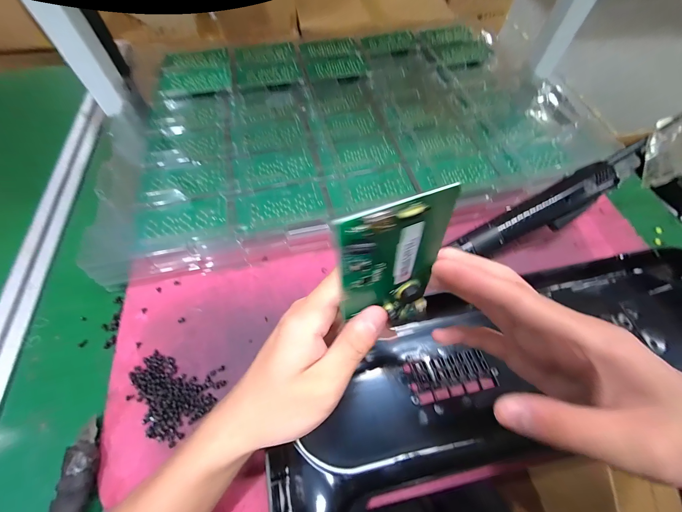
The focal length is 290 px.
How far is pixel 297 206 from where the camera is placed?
35.6 cm

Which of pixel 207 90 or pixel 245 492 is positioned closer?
pixel 245 492

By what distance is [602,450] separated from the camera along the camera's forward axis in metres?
0.129

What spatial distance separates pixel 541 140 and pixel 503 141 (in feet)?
0.187

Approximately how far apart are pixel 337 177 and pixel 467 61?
370 millimetres

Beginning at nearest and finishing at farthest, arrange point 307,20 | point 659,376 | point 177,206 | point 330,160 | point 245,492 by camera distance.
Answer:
point 659,376
point 245,492
point 177,206
point 330,160
point 307,20

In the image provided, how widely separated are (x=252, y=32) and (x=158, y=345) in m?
0.950

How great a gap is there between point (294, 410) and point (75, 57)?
21.72 inches

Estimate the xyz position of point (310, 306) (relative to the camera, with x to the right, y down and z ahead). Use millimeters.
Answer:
(-18, 30, 172)

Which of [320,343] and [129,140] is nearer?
[320,343]

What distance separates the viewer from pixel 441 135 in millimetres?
428

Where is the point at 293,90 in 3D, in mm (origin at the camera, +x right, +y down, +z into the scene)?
(-77, -269, 473)

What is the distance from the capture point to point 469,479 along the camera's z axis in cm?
25.0

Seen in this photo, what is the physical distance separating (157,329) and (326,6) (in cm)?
111.7

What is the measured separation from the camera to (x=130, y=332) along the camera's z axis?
0.984ft

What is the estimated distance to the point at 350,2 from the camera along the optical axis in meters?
0.972

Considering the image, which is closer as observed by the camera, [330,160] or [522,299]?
[522,299]

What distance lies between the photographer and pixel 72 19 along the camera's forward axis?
0.377 meters

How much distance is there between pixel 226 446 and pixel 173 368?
0.147m

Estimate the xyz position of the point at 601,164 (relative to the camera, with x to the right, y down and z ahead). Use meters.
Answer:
(0.282, -0.099, 0.314)

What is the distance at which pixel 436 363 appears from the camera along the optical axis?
0.937 ft

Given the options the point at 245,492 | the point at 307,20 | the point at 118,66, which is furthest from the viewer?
the point at 307,20

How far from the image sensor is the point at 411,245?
147 mm
